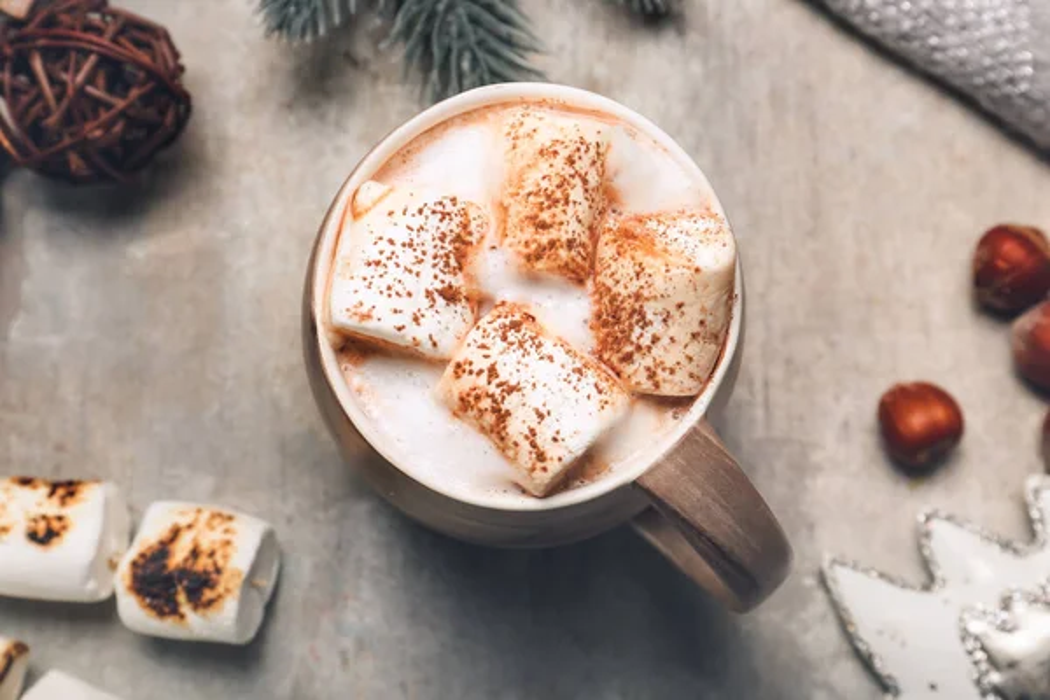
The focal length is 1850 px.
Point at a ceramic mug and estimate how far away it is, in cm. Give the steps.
Position in the image: (639, 494)
Opposite edges: (329, 210), (765, 594)
Span in pixels = √((765 - 329)² + (594 - 210)²) = 581 px
Actual span ≈ 11.9 cm
Depth = focal length × actual span / span in pixels = 1850 × 11.9 / 581 = 37.9 cm
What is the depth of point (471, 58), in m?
0.457
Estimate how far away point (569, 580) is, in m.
0.465
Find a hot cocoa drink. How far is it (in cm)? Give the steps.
Position in the image: (529, 301)
Opposite edges: (364, 413), (704, 182)
Span in pixels = √((704 - 364)² + (413 - 182)²) = 411 px
Actual span ≈ 8.4 cm
Depth = focal length × actual span / span in pixels = 1850 × 8.4 / 411 = 37.8 cm
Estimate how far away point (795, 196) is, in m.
0.483
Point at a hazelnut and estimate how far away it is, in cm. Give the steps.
Position in the image: (919, 424)
Opposite edges: (896, 385), (938, 457)
Span in pixels = √((938 - 896)² + (457 - 385)²) = 83 px
Actual span ≈ 2.1 cm
Depth = focal length × actual span / span in pixels = 1850 × 2.1 / 83 = 46.8 cm
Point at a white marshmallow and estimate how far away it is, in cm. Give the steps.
Position in the image: (531, 394)
Opposite edges: (468, 336), (590, 447)
Span in pixels = √((590 - 468)² + (447 - 336)²) = 165 px
Actual span ≈ 3.3 cm
Depth = focal length × actual span / span in pixels = 1850 × 3.3 / 165 = 37.0 cm
